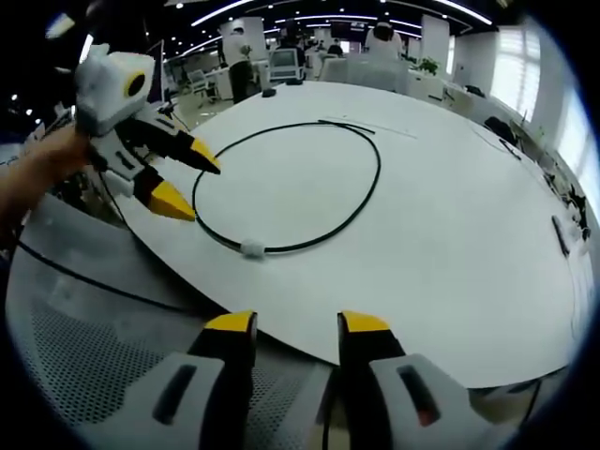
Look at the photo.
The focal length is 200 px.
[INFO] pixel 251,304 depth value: 22 cm.
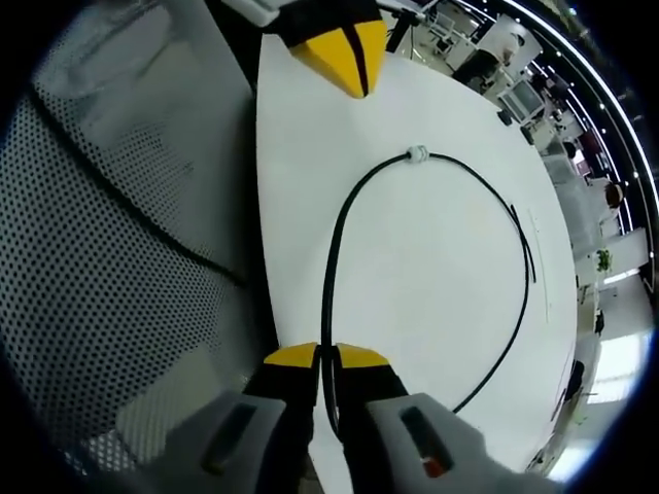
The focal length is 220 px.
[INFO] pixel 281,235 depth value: 18 cm.
